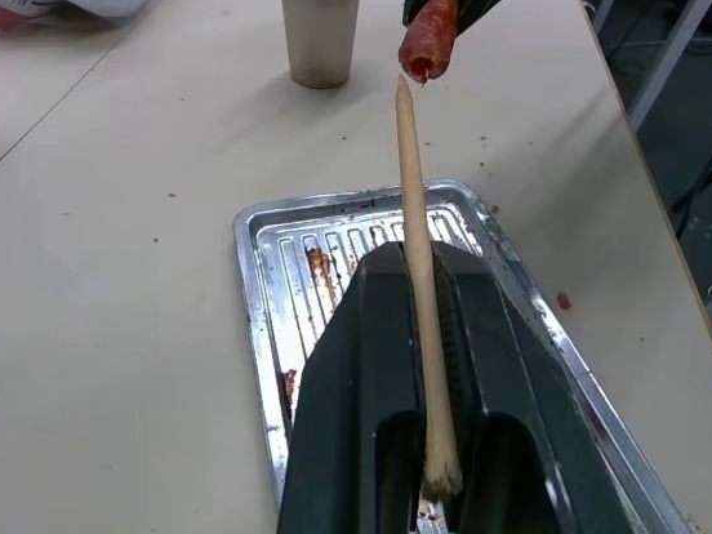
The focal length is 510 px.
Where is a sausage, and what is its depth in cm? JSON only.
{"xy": [436, 27], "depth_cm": 16.7}
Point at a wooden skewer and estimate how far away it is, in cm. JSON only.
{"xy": [443, 468], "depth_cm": 6.2}
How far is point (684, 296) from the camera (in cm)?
27.3
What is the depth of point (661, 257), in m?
0.292
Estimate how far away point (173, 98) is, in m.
0.360
